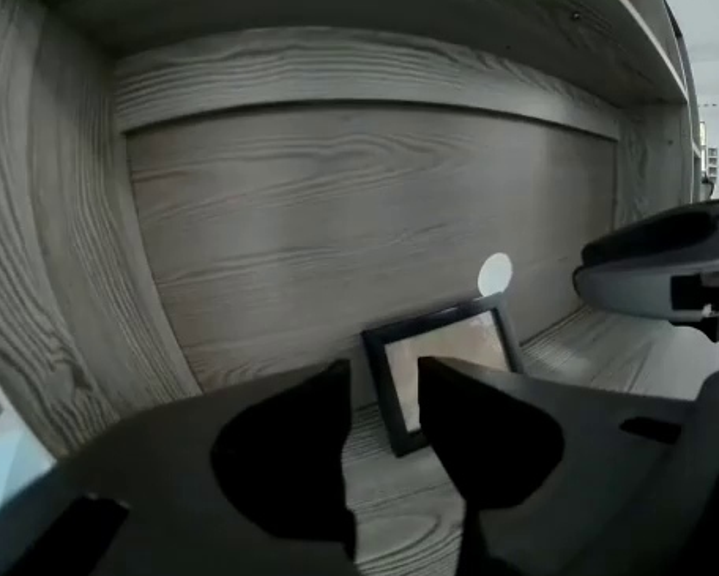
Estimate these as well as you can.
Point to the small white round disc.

(494,275)

